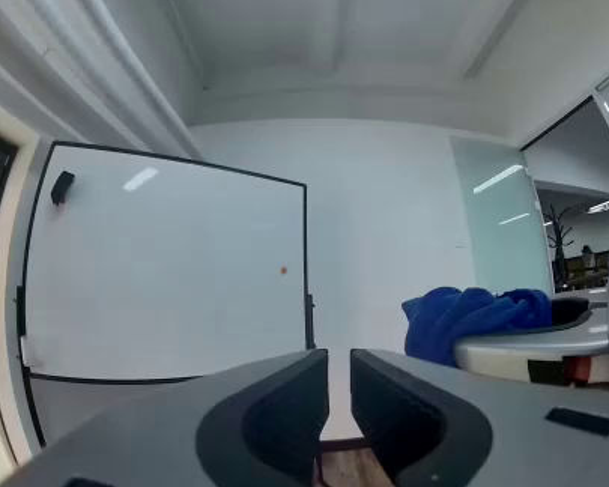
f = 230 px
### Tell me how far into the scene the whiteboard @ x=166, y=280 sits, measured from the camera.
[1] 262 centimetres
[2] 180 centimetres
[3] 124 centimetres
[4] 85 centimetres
[4]

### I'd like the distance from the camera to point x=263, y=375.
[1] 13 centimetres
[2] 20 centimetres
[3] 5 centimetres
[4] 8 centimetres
[4]

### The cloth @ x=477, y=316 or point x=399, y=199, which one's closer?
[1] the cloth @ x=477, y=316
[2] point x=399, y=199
[1]

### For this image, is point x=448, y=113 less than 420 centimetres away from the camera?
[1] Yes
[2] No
[1]

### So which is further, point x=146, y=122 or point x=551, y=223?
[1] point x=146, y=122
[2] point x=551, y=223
[2]

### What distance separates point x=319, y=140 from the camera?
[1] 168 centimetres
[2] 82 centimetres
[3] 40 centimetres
[1]

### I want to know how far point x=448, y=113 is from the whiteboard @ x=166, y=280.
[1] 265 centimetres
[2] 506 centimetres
[1]

